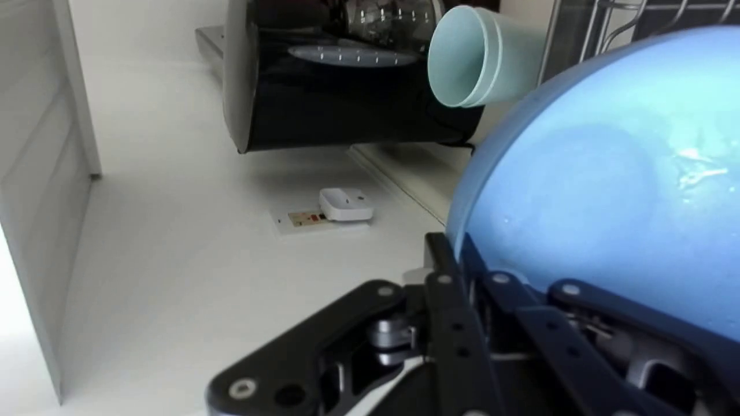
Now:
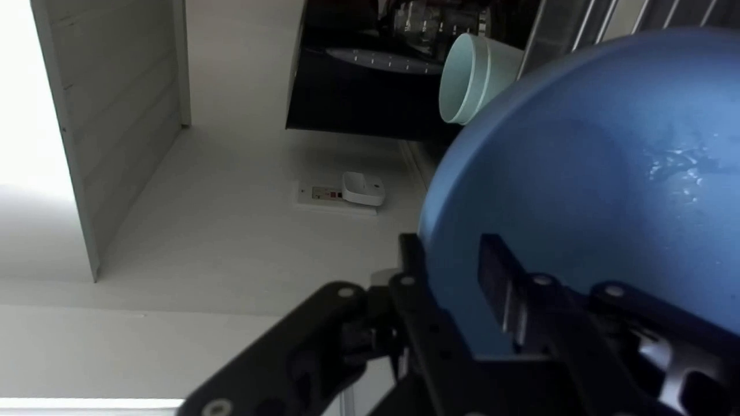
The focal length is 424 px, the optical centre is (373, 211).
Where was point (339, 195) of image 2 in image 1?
[321, 217]
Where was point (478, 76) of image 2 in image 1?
[492, 46]
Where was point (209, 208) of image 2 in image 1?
[177, 266]
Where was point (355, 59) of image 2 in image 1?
[321, 57]
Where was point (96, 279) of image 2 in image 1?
[62, 400]
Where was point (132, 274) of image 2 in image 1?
[112, 379]
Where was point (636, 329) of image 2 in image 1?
on the gripper
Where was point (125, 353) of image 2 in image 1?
out of view
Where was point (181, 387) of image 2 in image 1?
out of view
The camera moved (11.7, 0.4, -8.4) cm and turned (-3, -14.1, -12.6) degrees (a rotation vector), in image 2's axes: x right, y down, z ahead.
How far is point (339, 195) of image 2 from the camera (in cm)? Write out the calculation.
Match in image 1: (321, 217)
Lens distortion: small
With the camera's turn undone = (321, 217) rotated by (3, 14.1, 12.6) degrees = (427, 195)
Shift in x = 427 − 339 = 88 px
Pixels from centre = 427 − 373 = 54 px
Depth = (focal length × move right − pixels from centre × move ahead) / shift = (424 × 11.7 − 54 × (-8.4)) / 88 = (4960.8 − (-453.6)) / 88 = 5414.4 / 88 = 61.5 cm
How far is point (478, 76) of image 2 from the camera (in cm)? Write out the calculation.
Match in image 1: (492, 46)
Lens distortion: small
With the camera's turn undone = (492, 46) rotated by (3, 14.1, 12.6) degrees = (662, 45)
Shift in x = 662 − 478 = 184 px
Pixels from centre = 662 − 373 = 289 px
Depth = (focal length × move right − pixels from centre × move ahead) / shift = (424 × 11.7 − 289 × (-8.4)) / 184 = (4960.8 − (-2427.6)) / 184 = 7388.4 / 184 = 40.2 cm
